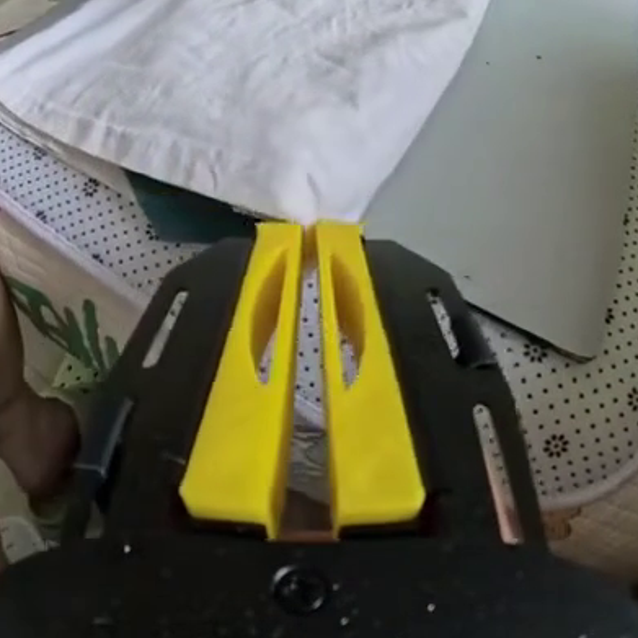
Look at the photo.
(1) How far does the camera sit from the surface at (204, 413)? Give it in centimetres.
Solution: 7.4 cm
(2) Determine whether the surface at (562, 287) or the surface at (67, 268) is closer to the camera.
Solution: the surface at (562, 287)
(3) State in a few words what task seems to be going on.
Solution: Gripping or moving a white cloth
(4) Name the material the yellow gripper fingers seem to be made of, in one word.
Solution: Plastic
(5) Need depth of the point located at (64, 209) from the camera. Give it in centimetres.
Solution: 22.8 cm
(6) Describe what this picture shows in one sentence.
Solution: A black gripper with yellow fingers reaches toward a white cloth that lies beside a flat grey panel on a white surface with dark dots and small flower prints.
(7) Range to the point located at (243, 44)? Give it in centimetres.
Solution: 25.3 cm
